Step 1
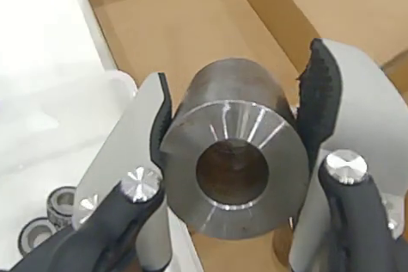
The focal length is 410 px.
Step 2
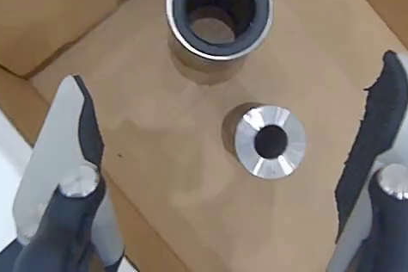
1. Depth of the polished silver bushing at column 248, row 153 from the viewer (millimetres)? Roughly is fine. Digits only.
207
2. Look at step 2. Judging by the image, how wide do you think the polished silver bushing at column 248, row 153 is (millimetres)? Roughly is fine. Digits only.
38
